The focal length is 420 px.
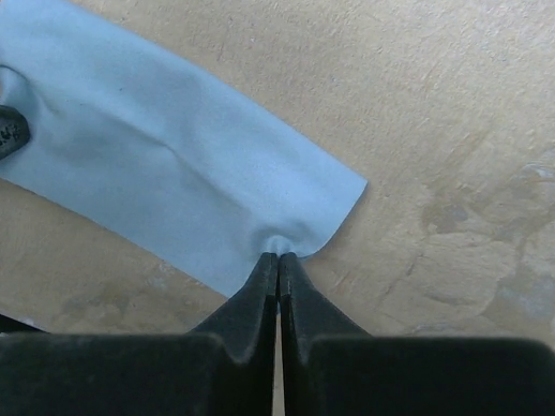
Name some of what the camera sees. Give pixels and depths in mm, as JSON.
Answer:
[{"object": "cloth", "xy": [168, 169], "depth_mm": 152}]

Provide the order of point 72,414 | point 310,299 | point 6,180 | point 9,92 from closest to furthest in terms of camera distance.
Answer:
point 72,414 < point 310,299 < point 9,92 < point 6,180

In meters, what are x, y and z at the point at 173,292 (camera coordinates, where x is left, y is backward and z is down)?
(0.041, -0.166, 0.033)

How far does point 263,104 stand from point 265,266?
2.30 inches

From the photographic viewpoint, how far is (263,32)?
145 millimetres

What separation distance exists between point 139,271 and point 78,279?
26 mm

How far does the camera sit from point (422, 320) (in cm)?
15.8

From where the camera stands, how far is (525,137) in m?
0.143

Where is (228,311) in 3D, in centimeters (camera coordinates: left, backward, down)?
(1.1, -9.3, 2.3)

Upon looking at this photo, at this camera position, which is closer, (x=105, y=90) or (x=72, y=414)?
(x=72, y=414)

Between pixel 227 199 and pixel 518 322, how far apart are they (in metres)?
0.118

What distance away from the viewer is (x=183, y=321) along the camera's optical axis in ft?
0.552

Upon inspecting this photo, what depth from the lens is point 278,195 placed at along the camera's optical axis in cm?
14.7

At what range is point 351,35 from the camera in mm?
143

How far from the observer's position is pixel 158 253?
0.163m

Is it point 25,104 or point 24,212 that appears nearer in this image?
point 25,104

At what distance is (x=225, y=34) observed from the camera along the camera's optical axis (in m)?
0.147

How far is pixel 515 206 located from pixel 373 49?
7.5 centimetres
